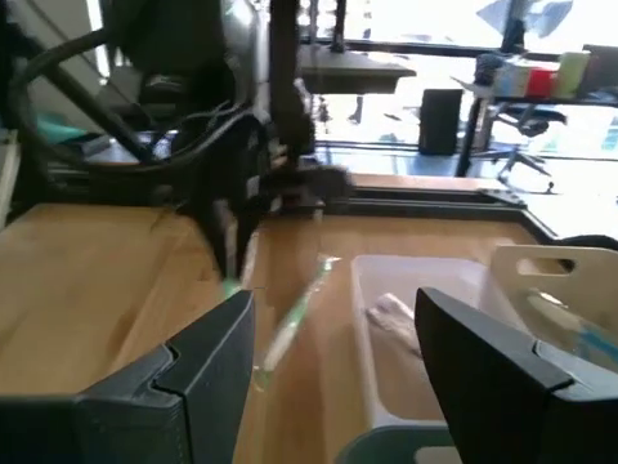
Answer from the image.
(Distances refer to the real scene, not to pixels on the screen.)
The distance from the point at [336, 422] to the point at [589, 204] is 3276 mm.
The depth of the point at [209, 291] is 445 mm.
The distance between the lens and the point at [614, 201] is 3005 mm.
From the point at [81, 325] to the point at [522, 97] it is 2237 mm.
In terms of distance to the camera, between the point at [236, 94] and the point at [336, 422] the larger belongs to the point at [336, 422].
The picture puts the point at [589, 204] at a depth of 2927 mm.
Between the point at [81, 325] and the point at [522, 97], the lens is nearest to the point at [81, 325].
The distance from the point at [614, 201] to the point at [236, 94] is 3547 mm.
